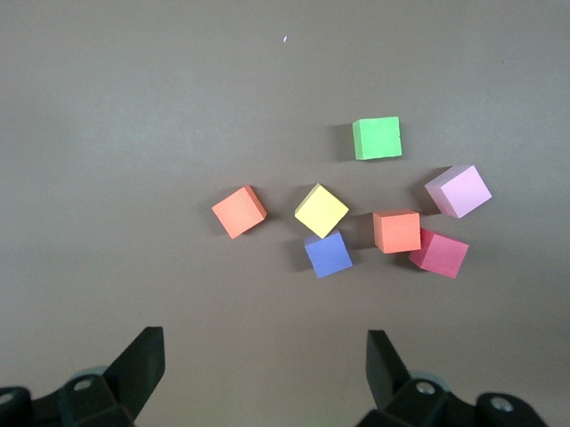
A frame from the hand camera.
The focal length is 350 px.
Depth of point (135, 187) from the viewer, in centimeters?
The depth of point (135, 187) is 59.5 cm.

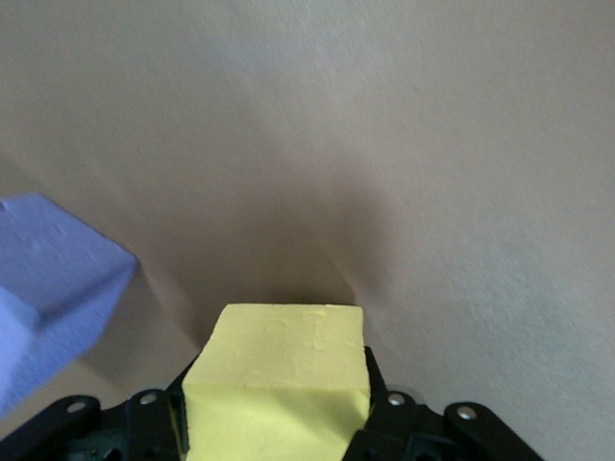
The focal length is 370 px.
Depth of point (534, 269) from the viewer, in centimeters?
The depth of point (534, 269) is 15.9 cm.

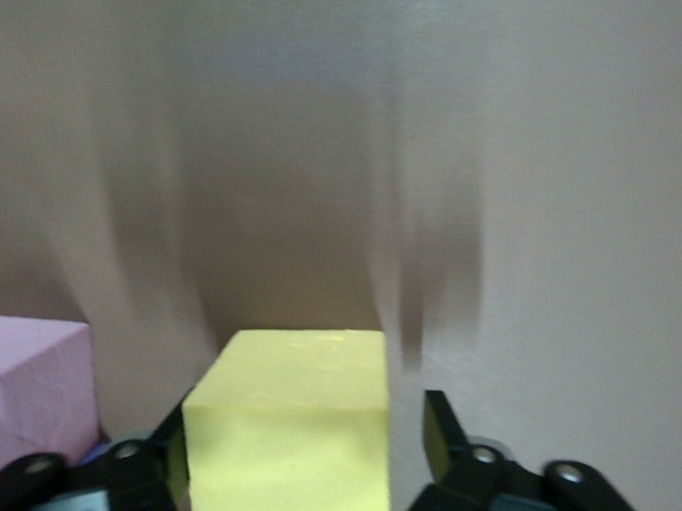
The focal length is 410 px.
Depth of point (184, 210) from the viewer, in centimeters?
The depth of point (184, 210) is 16.8 cm.

